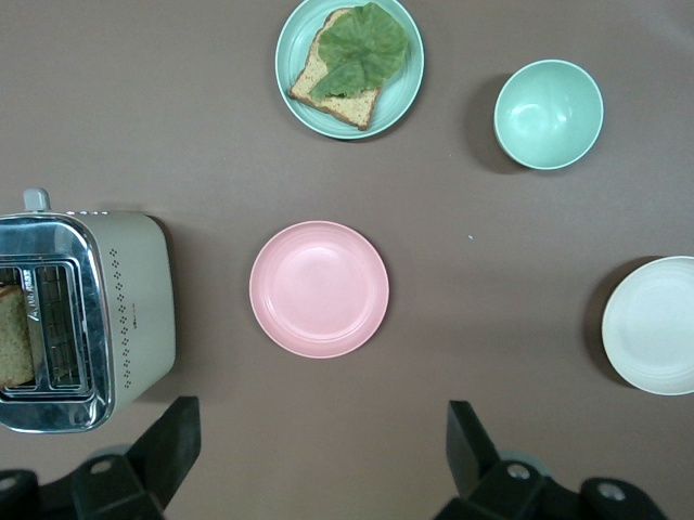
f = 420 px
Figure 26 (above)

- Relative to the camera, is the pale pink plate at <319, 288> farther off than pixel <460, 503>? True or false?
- True
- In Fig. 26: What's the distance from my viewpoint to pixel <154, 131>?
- 60.3 cm
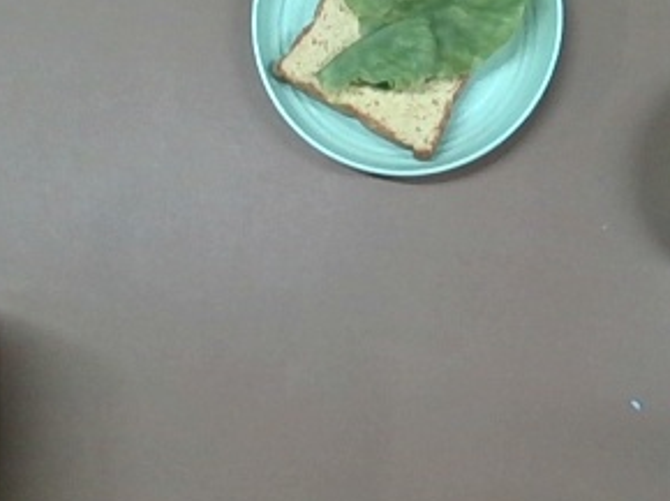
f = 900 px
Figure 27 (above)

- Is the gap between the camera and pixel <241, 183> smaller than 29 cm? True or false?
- False
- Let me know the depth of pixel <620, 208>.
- 58.2 cm
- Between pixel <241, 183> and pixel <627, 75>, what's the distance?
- 26.5 cm
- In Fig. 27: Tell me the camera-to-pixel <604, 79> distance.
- 58.7 cm
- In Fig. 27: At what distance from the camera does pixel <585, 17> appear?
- 59.1 cm
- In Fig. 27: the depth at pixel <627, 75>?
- 58.6 cm
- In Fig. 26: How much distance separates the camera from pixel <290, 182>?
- 60.4 cm
